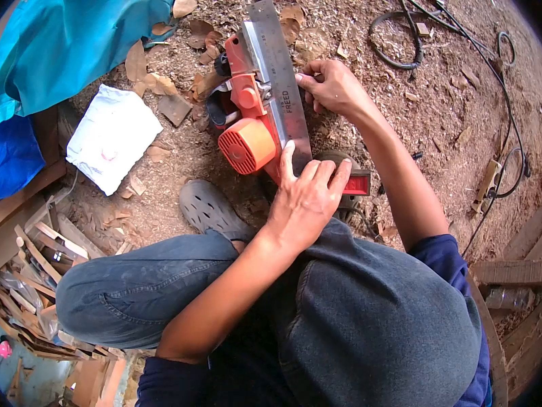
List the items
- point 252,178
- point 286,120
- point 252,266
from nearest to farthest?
point 252,266
point 286,120
point 252,178

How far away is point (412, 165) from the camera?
0.244 metres

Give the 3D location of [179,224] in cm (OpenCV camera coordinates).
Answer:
(-26.3, 6.2, 55.6)

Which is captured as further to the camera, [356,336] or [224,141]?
[224,141]

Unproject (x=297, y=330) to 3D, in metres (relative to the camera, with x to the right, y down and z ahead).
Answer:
(0.020, 0.089, 0.126)

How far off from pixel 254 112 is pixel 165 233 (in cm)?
48.7

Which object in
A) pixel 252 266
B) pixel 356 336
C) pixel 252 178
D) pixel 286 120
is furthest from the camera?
pixel 252 178

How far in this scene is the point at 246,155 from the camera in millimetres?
275

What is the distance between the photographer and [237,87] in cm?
25.3

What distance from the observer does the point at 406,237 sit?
0.294 m

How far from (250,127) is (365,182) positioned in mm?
185

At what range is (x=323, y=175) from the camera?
267 mm

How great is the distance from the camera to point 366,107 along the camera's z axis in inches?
9.54

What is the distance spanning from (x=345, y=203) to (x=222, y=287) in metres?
0.284

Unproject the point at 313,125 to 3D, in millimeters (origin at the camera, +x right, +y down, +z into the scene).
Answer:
(80, -144, 362)

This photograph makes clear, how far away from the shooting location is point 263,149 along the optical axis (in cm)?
28.3

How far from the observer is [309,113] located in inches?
13.55

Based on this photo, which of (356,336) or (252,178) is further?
(252,178)

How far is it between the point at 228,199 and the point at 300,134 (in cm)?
25.9

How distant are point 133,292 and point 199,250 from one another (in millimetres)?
160

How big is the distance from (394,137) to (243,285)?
284 mm

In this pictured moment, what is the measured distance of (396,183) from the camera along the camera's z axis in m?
0.264
